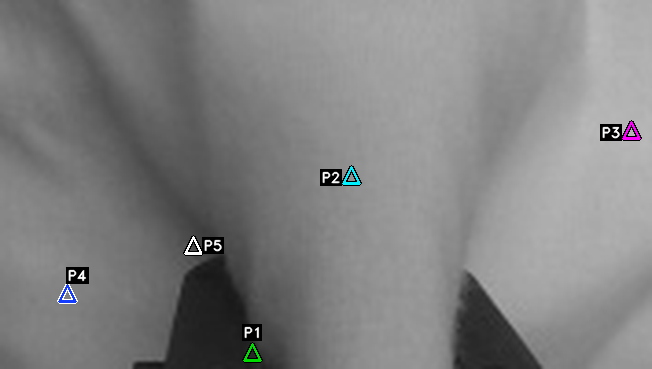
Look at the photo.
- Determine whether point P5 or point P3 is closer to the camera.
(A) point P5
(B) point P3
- (A) point P5
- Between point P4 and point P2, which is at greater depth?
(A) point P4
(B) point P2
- (A) point P4
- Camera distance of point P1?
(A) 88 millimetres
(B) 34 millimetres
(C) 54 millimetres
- (A) 88 millimetres
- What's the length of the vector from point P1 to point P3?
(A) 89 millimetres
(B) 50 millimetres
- (A) 89 millimetres
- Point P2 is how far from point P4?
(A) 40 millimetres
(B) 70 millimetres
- (B) 70 millimetres
